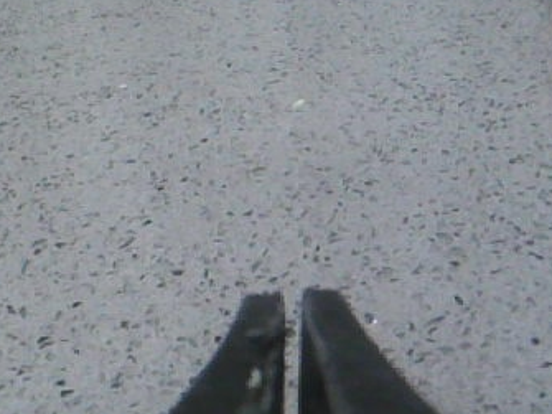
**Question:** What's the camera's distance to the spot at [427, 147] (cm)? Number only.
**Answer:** 23.5

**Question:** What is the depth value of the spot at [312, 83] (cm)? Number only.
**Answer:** 27.1

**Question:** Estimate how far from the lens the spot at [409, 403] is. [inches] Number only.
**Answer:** 3.3

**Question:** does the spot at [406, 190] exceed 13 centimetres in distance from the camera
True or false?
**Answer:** True

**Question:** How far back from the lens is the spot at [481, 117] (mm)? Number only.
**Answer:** 245

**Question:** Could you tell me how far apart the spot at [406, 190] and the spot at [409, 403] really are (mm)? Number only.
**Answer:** 142

